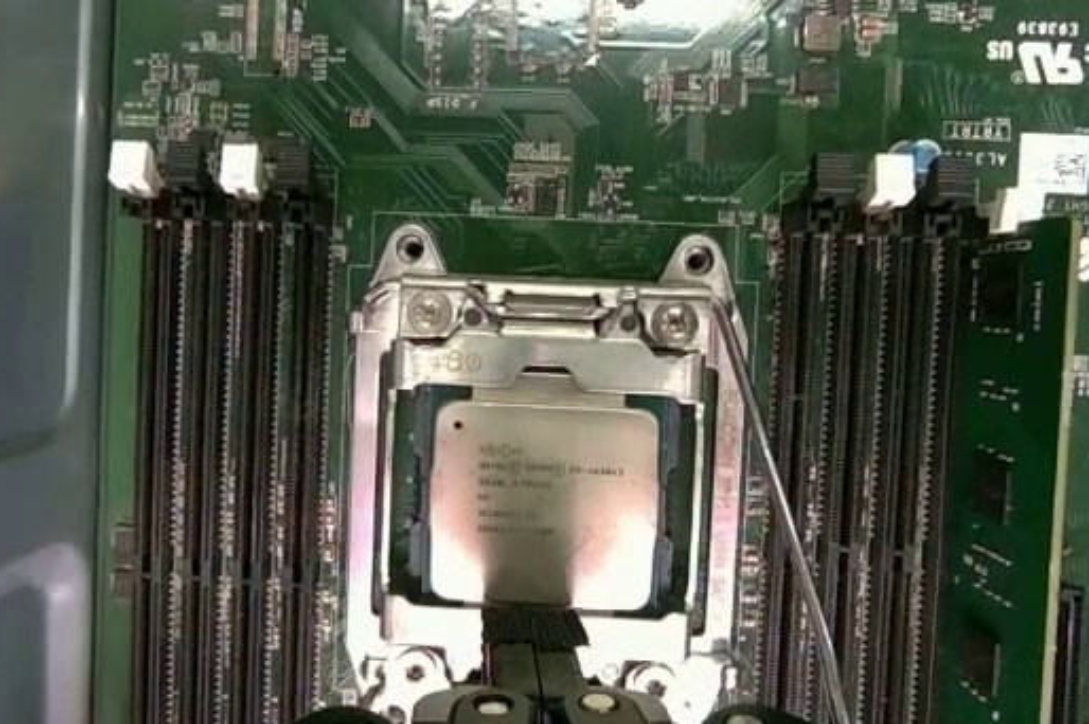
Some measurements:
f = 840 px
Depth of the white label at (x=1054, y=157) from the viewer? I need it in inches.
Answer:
6.2in
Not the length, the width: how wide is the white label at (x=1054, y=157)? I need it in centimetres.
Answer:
1.3cm
